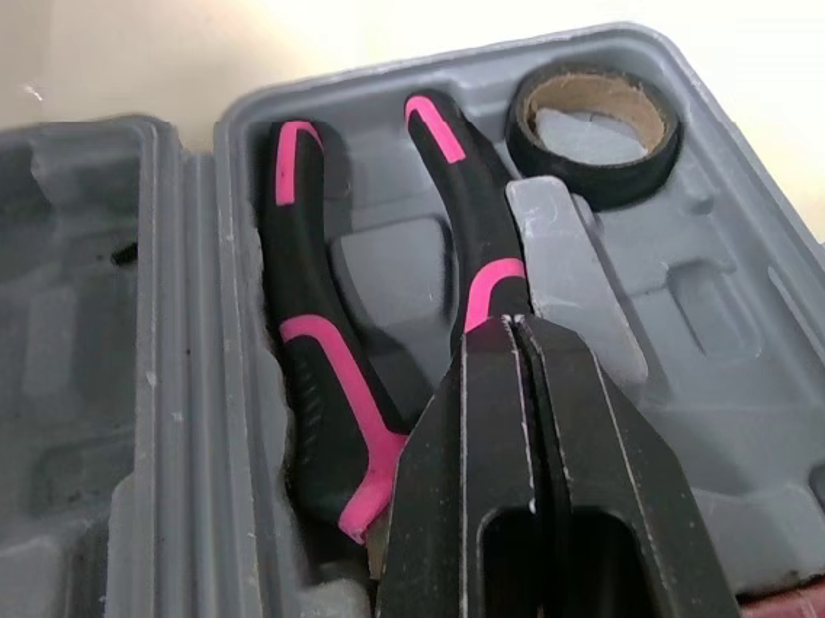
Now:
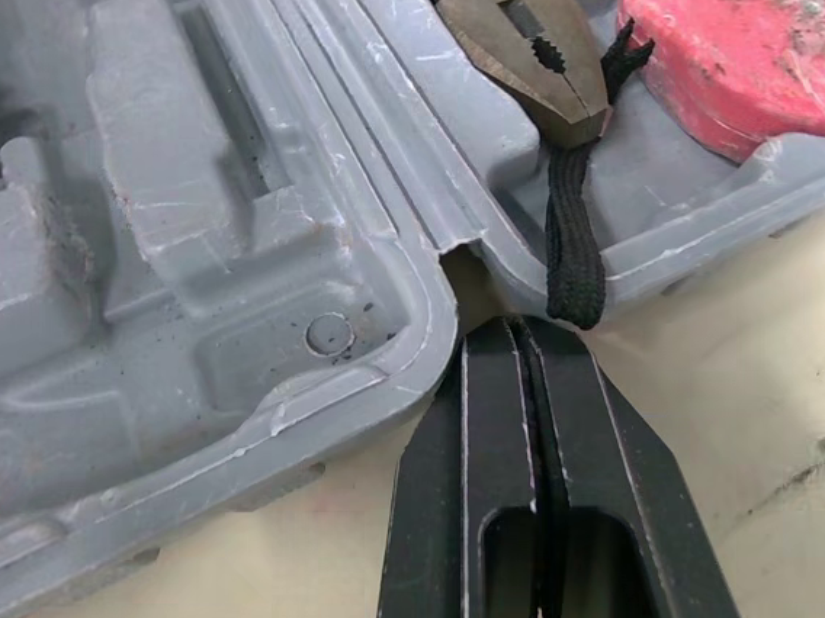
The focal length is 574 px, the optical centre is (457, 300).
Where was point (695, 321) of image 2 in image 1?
out of view
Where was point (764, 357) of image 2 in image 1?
out of view
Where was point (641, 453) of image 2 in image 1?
on the gripper
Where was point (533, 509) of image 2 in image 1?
on the gripper
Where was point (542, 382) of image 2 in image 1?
on the gripper
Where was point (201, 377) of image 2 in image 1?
out of view
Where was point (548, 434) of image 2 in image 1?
on the gripper
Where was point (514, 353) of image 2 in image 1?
on the gripper
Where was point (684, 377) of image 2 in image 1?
out of view
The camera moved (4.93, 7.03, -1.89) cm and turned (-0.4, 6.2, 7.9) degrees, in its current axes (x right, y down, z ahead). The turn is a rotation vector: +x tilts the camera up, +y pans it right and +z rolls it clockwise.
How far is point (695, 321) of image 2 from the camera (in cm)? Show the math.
Match in image 1: out of view, so can't triangulate
Depth: about 9.9 cm
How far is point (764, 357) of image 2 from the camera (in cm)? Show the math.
Match in image 1: out of view, so can't triangulate
Depth: about 9.6 cm
